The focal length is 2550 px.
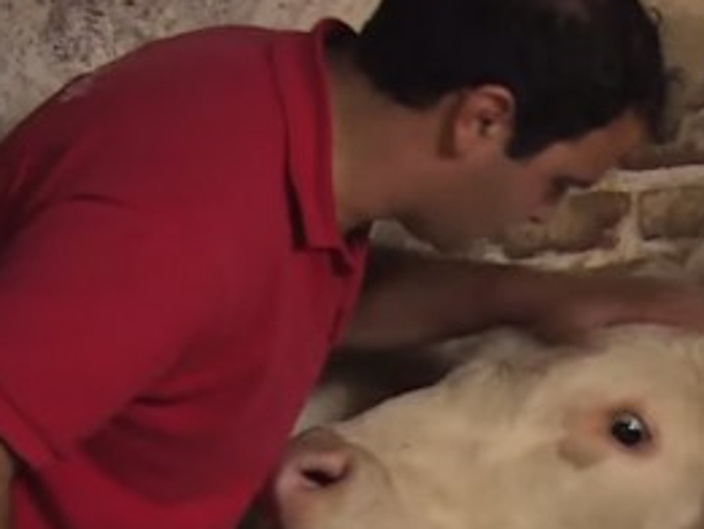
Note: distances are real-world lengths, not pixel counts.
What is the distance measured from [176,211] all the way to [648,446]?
596 millimetres

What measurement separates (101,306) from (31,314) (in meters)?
0.04

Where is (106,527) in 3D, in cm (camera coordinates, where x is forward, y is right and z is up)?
(184, -17, -19)

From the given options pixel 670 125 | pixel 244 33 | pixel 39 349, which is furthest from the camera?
pixel 670 125

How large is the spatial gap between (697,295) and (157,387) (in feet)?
2.08

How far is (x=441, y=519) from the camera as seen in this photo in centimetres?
205

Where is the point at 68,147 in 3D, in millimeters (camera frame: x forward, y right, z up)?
(1731, -189, 78)

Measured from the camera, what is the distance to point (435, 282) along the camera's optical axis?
218 cm

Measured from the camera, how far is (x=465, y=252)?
2.38 metres

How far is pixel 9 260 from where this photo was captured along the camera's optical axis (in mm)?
1626

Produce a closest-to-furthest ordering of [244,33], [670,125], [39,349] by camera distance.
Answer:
[39,349], [244,33], [670,125]

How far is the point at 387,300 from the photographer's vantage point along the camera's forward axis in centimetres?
217

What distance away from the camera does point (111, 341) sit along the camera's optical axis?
1606mm

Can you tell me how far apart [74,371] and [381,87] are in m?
0.33

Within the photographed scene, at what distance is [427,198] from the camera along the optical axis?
5.96ft

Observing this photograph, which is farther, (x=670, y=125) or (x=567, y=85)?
(x=670, y=125)

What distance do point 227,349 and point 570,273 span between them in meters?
0.53

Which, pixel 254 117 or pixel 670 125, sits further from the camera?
pixel 670 125

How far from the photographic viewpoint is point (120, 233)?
163 cm

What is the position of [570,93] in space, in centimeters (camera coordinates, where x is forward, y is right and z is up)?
(173, 15, 12)

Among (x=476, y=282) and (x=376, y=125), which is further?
(x=476, y=282)

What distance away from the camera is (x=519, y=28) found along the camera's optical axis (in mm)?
1719

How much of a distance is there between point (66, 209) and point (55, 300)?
78 mm
